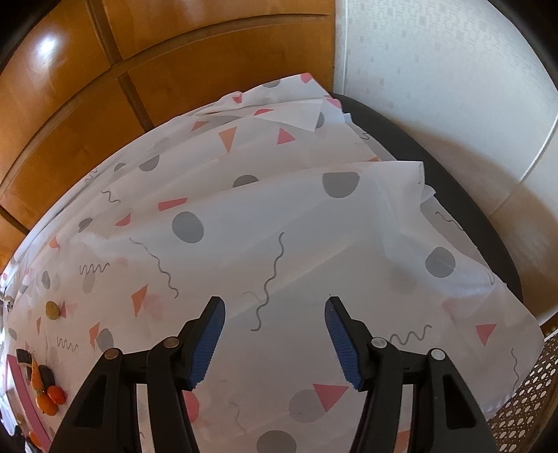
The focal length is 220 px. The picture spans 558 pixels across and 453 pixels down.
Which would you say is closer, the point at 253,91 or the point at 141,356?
the point at 141,356

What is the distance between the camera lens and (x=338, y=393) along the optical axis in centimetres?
13.1

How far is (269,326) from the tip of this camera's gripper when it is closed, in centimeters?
4.3

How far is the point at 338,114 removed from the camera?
261 mm

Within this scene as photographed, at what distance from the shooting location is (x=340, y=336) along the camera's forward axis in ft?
0.288

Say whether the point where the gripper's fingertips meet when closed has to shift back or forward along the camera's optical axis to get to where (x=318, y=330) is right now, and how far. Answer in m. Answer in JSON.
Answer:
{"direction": "forward", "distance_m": 0.027}

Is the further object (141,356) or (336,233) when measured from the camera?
(336,233)

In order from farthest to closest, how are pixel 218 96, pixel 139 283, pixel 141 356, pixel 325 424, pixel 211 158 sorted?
pixel 218 96
pixel 211 158
pixel 139 283
pixel 325 424
pixel 141 356

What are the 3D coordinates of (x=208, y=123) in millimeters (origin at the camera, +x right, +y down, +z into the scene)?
(-102, -184, 281)

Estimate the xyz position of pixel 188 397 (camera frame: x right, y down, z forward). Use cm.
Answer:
(-7.2, 13.0, 13.5)

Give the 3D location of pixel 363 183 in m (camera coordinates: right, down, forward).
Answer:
(0.071, -0.047, 0.154)

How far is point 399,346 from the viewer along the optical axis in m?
0.140

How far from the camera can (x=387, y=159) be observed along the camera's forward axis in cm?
23.9

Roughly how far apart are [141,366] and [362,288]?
0.163 m

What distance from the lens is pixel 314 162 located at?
237 millimetres

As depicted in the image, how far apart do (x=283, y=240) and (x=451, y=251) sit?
14.9cm

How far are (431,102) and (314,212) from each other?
0.287 m

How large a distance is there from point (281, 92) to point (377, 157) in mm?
156

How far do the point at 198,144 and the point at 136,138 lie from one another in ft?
0.532

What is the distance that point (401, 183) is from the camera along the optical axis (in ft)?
0.504

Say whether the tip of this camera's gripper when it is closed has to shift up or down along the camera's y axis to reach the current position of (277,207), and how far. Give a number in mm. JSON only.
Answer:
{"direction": "up", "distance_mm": 65}

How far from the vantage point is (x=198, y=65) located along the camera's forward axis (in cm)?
23.4

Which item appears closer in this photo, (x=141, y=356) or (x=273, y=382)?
(x=141, y=356)

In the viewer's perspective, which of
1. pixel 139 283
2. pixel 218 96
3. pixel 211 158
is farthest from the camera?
pixel 218 96

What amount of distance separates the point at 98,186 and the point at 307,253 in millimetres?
344

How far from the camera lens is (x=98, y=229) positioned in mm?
207

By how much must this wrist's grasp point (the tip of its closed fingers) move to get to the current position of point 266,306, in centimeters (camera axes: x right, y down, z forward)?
(-0.8, 1.5, 3.8)
